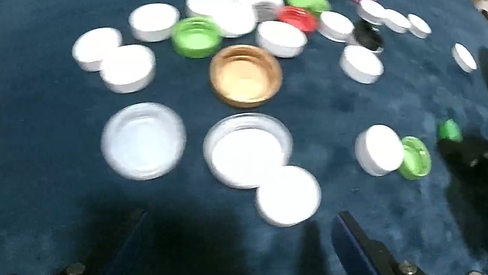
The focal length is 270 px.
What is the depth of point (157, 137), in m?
0.132
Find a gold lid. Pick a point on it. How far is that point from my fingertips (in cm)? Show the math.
Where the fingertips would meet: pixel (243, 212), depth ~ 13.1 cm
Gold lid: pixel (245, 75), depth ~ 15.7 cm
Ahead = object depth - fingertip depth = 15.7 - 13.1 = 2.6 cm
Right of the fingertips ~ 0.1 cm
Down from the fingertips ~ -7.6 cm
Straight-line distance = sqrt(ahead**2 + right**2 + down**2) = sqrt(2.6**2 + 0.1**2 + (-7.6)**2) = 8.0 cm
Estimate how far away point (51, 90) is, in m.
0.136
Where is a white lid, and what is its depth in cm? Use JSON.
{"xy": [288, 195], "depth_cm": 12.8}
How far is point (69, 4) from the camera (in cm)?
17.0
